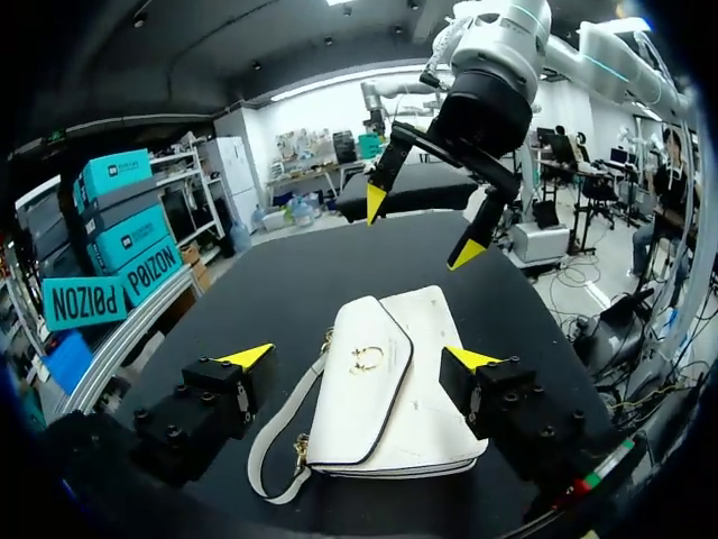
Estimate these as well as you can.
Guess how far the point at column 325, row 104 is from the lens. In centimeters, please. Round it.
414 centimeters from the camera.
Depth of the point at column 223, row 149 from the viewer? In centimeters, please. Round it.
325 centimeters from the camera.
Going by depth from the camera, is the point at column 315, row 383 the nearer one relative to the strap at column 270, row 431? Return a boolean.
false
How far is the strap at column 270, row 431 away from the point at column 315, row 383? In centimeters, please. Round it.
Straight line: 8 centimeters.
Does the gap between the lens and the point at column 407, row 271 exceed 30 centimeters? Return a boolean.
true
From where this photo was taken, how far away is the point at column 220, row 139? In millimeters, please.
It's roughly 3141 millimeters from the lens.
